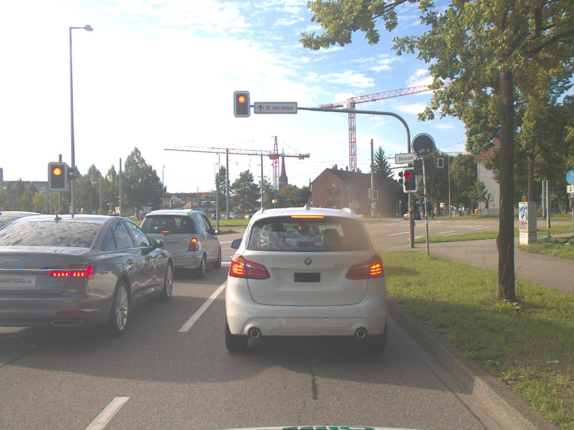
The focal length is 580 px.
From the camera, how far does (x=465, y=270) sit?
42.0 ft

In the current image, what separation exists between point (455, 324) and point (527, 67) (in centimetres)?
464

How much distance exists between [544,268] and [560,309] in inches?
218

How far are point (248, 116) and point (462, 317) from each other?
17007 millimetres

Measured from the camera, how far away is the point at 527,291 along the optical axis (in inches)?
362

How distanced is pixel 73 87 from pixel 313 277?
24.0 meters

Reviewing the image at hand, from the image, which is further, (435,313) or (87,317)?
(435,313)

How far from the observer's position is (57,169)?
2102 centimetres

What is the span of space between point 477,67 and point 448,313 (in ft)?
12.6

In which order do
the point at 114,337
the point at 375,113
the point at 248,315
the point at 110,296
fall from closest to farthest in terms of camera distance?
the point at 248,315 < the point at 110,296 < the point at 114,337 < the point at 375,113

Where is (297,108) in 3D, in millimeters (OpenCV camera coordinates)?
(413, -4135, 23497)

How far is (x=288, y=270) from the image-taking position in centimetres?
594

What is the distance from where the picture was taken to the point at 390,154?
24.0 meters

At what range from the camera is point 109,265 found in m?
6.87

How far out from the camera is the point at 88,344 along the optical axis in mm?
6600

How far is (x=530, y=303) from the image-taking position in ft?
26.5

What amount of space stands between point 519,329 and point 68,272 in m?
5.05

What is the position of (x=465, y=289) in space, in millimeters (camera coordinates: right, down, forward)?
(3025, 1201, 9765)

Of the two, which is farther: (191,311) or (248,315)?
(191,311)

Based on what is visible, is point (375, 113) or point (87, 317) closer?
point (87, 317)

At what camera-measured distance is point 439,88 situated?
10.2 metres

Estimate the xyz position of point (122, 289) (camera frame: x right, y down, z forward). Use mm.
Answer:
(-2011, 872, 7140)

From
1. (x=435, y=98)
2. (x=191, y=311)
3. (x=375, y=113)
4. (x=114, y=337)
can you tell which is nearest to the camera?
(x=114, y=337)
